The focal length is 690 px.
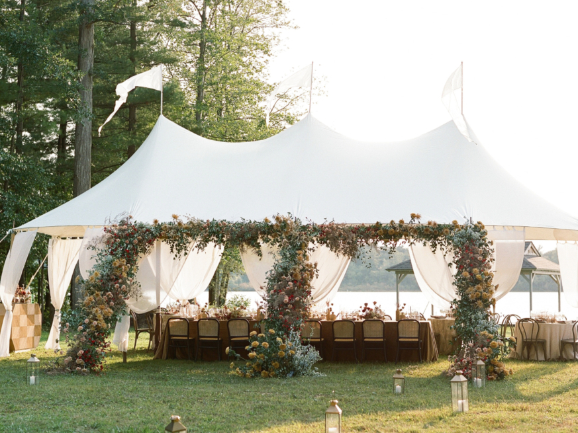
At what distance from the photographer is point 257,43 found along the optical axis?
2185 centimetres

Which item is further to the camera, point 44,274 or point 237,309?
point 44,274

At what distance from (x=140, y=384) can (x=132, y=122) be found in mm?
13262

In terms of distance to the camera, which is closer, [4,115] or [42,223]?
[42,223]

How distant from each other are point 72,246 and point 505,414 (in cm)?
936

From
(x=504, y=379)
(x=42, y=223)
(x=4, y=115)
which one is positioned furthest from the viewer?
(x=4, y=115)

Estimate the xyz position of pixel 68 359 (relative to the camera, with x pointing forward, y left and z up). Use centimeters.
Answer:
(982, 312, -203)

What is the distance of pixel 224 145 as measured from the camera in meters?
12.6

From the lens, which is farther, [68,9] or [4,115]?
[4,115]

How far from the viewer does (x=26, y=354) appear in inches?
486

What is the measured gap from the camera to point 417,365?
423 inches

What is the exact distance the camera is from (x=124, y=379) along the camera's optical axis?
9233mm

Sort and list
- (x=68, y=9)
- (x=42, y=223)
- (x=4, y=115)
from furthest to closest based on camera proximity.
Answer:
(x=4, y=115) → (x=68, y=9) → (x=42, y=223)

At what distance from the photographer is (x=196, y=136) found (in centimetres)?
1269

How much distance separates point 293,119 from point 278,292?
13667 millimetres

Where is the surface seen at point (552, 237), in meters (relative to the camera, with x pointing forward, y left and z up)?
(12.22, -4.65, -0.37)

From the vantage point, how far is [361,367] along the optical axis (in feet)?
34.3

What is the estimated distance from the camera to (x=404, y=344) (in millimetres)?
11187

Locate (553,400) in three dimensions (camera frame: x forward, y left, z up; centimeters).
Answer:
(742, -283, -197)

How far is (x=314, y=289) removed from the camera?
1259 cm

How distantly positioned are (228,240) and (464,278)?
3.37m

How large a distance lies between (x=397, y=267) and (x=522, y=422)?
1170cm

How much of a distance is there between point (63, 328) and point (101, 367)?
2.62ft
